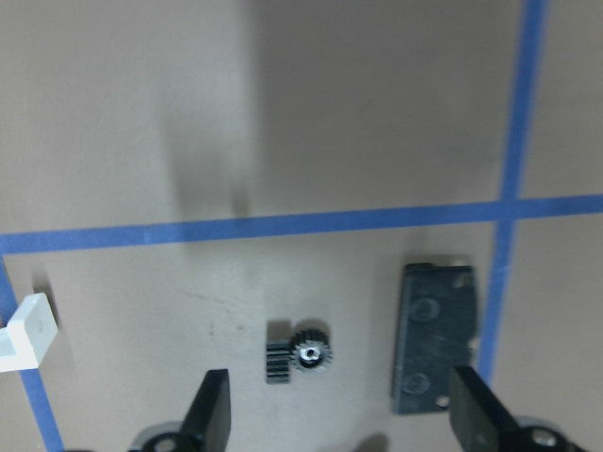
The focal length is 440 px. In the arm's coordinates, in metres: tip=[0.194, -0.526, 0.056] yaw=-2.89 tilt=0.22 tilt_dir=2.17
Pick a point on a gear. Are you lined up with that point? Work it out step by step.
Gear: at (311, 350)
Where the gripper would land: (319, 301)
Error right in the picture ≈ -0.005 m
Error up in the picture ≈ -0.027 m
Picture right, in the arm's axes = (cos(yaw), sin(yaw)) = (cos(-2.89), sin(-2.89)) = (-0.969, -0.249)
Picture up, in the arm's axes = (-sin(yaw), cos(yaw)) = (0.249, -0.969)
Move = error right × picture right + error up × picture up = -0.005 × (-0.969, -0.249) + (-0.027) × (0.249, -0.969) = (-0.002, 0.027) m
New position = tip + move = (0.194, -0.526) + (-0.002, 0.027) = (0.192, -0.499) m
Length of the move = √((-0.002)² + 0.027²) = 0.027 m
Lined up (within 0.02 m)? 0.027 ≥ 0.02, so no
